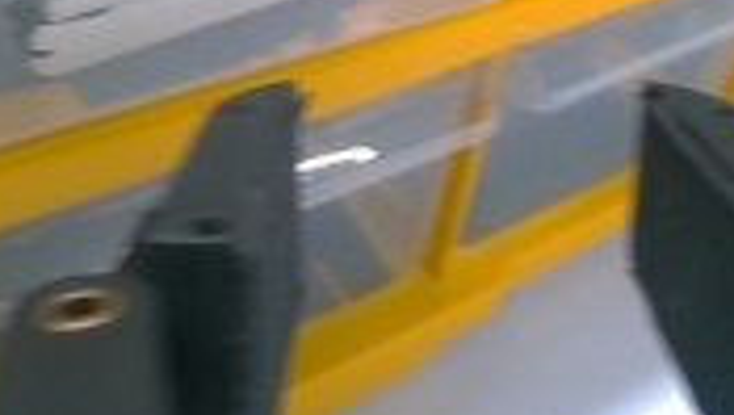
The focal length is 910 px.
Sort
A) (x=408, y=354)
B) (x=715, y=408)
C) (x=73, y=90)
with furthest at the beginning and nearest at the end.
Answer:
1. (x=408, y=354)
2. (x=73, y=90)
3. (x=715, y=408)

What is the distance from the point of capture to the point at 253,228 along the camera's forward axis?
79mm

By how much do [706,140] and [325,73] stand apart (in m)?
0.089

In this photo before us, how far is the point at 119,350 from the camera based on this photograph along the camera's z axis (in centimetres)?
6.7

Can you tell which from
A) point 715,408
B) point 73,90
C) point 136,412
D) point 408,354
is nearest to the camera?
point 136,412

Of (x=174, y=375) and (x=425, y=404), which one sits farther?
(x=425, y=404)

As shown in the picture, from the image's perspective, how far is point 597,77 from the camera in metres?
0.216

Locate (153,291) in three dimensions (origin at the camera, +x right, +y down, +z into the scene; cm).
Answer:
(-1.7, 0.7, 7.5)

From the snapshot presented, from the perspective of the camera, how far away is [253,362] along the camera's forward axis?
0.080m

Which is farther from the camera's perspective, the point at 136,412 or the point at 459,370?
the point at 459,370

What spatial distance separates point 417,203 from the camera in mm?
232

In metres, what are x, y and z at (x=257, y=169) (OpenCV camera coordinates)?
(-0.010, -0.004, 0.088)

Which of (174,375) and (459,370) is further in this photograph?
(459,370)

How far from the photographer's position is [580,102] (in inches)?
9.94

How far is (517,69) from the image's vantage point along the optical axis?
0.200 metres

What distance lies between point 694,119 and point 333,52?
0.287ft

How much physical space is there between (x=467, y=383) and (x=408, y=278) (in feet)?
0.123

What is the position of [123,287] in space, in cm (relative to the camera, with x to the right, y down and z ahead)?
(-1.9, 0.6, 7.3)

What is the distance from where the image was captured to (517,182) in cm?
25.9

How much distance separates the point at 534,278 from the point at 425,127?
0.390ft

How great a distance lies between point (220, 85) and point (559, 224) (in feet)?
0.496

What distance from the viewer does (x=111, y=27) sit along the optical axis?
0.135m

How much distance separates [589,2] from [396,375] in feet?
0.385
